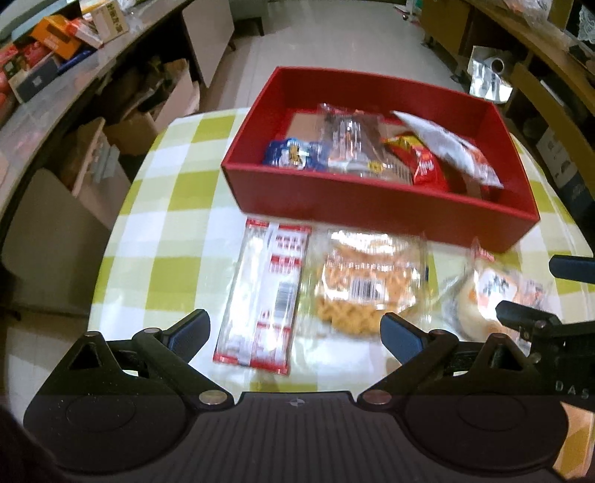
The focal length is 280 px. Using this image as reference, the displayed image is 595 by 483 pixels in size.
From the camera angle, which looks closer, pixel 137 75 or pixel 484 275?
pixel 484 275

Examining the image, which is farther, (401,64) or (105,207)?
(401,64)

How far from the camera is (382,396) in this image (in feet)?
0.194

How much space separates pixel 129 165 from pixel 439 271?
2.008ft

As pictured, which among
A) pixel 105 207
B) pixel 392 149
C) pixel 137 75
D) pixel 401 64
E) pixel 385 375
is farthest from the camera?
pixel 401 64

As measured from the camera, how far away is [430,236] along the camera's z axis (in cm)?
23.8

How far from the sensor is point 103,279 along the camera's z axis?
0.824ft

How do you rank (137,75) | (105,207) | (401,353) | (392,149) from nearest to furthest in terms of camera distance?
(401,353) → (392,149) → (105,207) → (137,75)

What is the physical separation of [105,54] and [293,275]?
45.9 centimetres

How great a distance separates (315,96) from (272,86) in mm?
66

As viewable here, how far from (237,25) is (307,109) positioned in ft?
4.460

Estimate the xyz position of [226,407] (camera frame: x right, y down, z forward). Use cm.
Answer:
(-1.7, 3.7, 5.8)

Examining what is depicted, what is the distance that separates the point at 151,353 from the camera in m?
0.077

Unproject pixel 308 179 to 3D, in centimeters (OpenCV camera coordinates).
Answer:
(0.9, -5.6, 20.6)

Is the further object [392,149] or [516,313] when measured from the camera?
[392,149]

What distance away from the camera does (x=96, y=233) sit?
0.280 metres

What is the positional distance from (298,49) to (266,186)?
109.4cm

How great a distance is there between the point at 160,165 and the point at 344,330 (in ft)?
0.983

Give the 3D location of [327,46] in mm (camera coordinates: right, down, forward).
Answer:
(135, -906, 965)

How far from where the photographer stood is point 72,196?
0.233m

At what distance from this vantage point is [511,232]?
19.5 centimetres

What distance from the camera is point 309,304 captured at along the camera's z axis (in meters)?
0.231

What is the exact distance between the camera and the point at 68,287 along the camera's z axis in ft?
0.740
